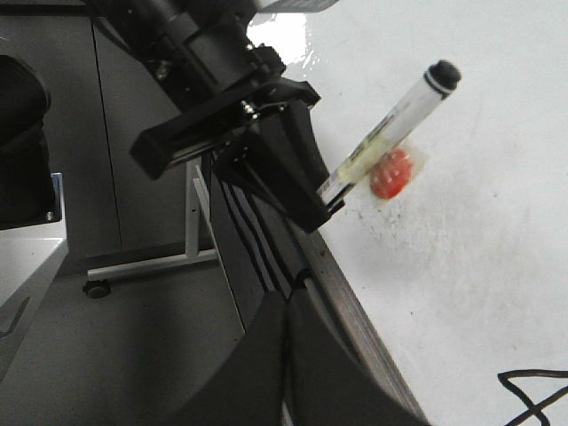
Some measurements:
- the white marker near (390, 124) physical width: 1.4 cm
- the white marker near (390, 124) range from camera: 21.1 cm
- the white marker near (390, 124) longest dimension: 10.0 cm
